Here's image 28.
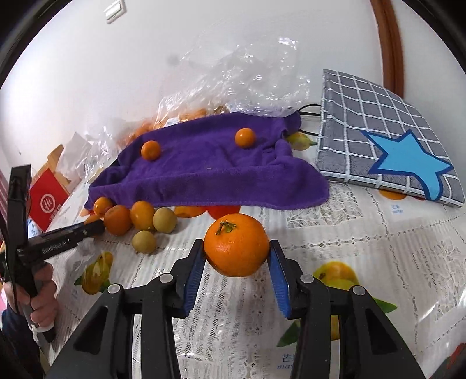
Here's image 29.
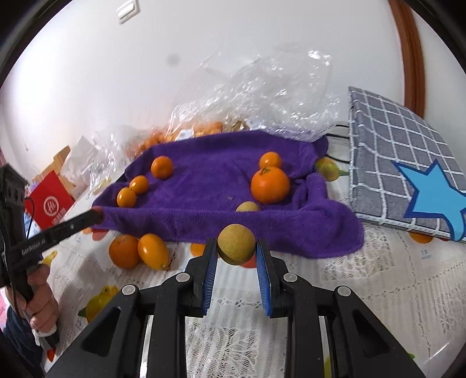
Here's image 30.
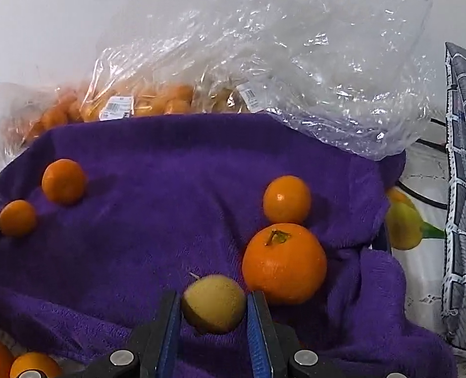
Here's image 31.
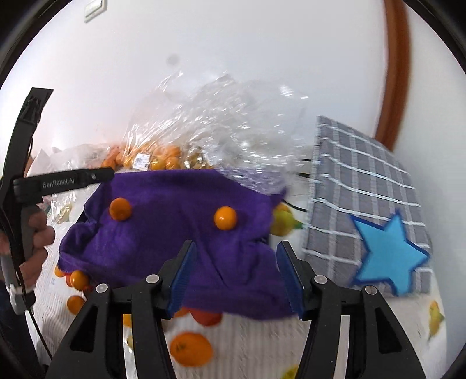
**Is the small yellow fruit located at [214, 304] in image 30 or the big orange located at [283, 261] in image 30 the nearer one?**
the small yellow fruit

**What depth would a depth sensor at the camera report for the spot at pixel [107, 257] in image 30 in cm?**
19.1 cm

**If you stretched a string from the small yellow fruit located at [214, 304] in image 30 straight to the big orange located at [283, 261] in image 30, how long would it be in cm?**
4.7 cm

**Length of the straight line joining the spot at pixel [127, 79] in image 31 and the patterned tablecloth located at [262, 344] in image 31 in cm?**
59.2 cm

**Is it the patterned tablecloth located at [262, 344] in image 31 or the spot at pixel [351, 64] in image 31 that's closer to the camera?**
the patterned tablecloth located at [262, 344] in image 31

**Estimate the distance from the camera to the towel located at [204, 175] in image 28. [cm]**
18.4 cm

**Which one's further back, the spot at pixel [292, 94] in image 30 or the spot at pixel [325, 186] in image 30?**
the spot at pixel [292, 94] in image 30

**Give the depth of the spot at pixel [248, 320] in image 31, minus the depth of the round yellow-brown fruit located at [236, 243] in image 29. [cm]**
6.3 cm

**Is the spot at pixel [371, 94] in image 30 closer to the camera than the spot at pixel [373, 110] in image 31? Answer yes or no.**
yes

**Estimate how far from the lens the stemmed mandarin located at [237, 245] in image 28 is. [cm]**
9.8 cm

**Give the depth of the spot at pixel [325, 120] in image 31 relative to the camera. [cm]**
31.5 cm

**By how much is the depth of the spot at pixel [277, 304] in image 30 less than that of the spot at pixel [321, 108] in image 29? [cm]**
11.0 cm

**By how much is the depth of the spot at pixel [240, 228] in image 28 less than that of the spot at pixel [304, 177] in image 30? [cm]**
12.7 cm

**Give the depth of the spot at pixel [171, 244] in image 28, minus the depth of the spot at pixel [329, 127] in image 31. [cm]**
-13.0 cm

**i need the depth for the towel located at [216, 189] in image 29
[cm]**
24.7 cm

